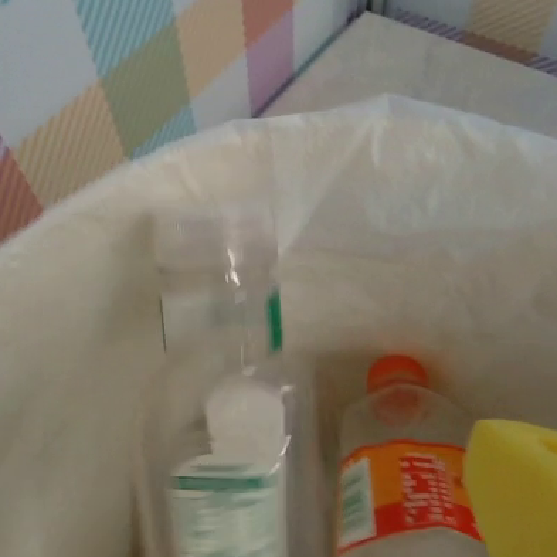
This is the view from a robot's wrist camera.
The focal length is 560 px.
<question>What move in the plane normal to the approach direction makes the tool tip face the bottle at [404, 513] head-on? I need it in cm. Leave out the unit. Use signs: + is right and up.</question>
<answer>(6.5, -9.8)</answer>
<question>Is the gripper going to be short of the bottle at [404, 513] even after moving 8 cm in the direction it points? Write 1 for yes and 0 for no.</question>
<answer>0</answer>
